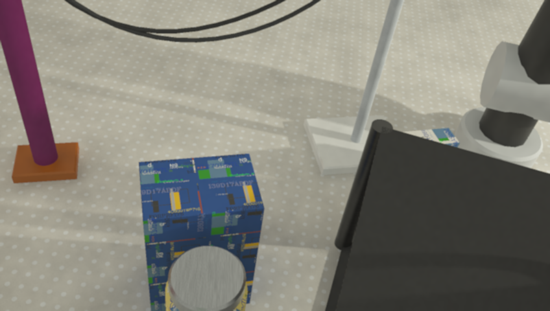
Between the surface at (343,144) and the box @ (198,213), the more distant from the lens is the surface at (343,144).
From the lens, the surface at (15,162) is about 633 millimeters away.
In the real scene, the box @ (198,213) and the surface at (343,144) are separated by 336 millimeters, point to point.
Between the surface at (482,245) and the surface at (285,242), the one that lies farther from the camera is the surface at (285,242).
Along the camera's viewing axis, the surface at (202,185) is 455 millimeters out.
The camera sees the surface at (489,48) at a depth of 987 millimeters.
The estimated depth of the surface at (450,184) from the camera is 450 millimeters.
